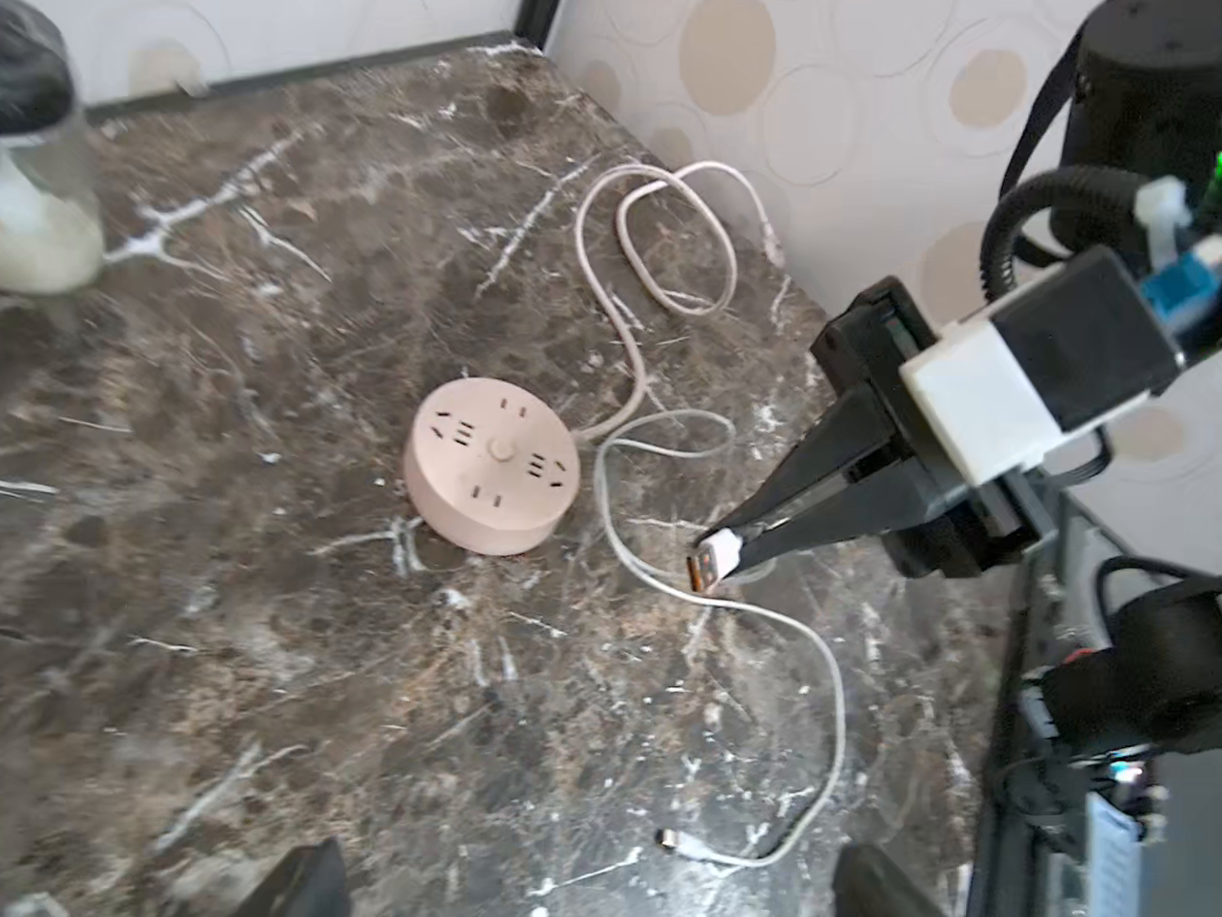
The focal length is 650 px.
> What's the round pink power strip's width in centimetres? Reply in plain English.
The breadth of the round pink power strip is about 9.7 cm.
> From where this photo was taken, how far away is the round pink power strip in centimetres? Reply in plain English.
Measured from the camera, the round pink power strip is 37.2 cm away.
